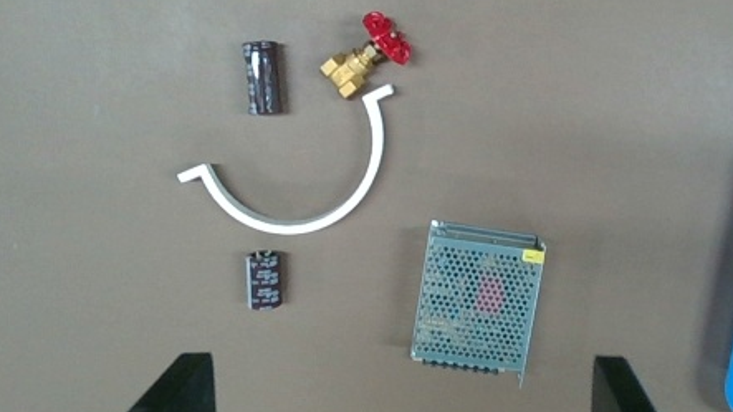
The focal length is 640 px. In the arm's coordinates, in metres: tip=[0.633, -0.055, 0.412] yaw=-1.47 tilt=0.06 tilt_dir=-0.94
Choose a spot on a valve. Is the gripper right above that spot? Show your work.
Valve: pixel (348, 70)
Going straight down, the gripper lands at: (409, 190)
Gap right in the picture ≈ -0.050 m
Gap up in the picture ≈ 0.107 m
Picture right, in the arm's axes = (cos(yaw), sin(yaw)) = (cos(-1.47), sin(-1.47)) = (0.101, -0.995)
Picture up, in the arm's axes = (-sin(yaw), cos(yaw)) = (0.995, 0.101)
Move = gap right × picture right + gap up × picture up = -0.050 × (0.101, -0.995) + 0.107 × (0.995, 0.101) = (0.101, 0.061) m
New position = tip + move = (0.633, -0.055) + (0.101, 0.061) = (0.734, 0.006) m
Length of the move = √(0.101² + 0.061²) = 0.118 m
Lined up (within 0.02 m)? 0.118 ≥ 0.02, so no
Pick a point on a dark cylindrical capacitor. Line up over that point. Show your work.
Dark cylindrical capacitor: pixel (260, 53)
Going straight down, the gripper lands at: (409, 190)
Gap right in the picture ≈ -0.122 m
Gap up in the picture ≈ 0.122 m
Picture right, in the arm's axes = (cos(yaw), sin(yaw)) = (cos(-1.47), sin(-1.47)) = (0.101, -0.995)
Picture up, in the arm's axes = (-sin(yaw), cos(yaw)) = (0.995, 0.101)
Move = gap right × picture right + gap up × picture up = -0.122 × (0.101, -0.995) + 0.122 × (0.995, 0.101) = (0.109, 0.134) m
New position = tip + move = (0.633, -0.055) + (0.109, 0.134) = (0.742, 0.079) m
Length of the move = √(0.109² + 0.134²) = 0.173 m
Lined up before moving (within 0.02 m)? 0.173 ≥ 0.02, so no
